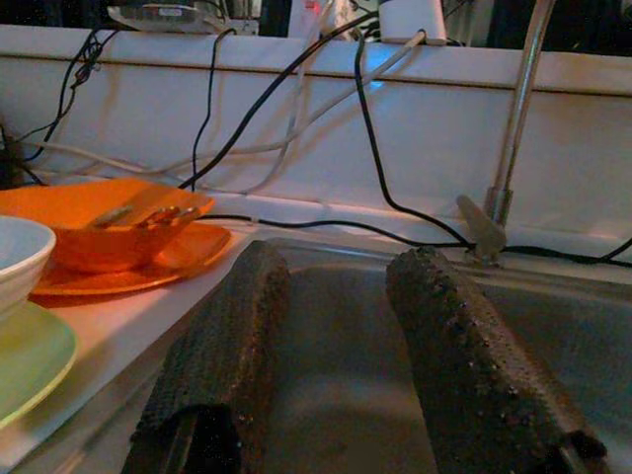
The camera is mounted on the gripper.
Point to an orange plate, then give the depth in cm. (129, 273), 35.7 cm
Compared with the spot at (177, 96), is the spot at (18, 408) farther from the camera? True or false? false
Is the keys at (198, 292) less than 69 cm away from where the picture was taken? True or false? This photo doesn't show any keys.
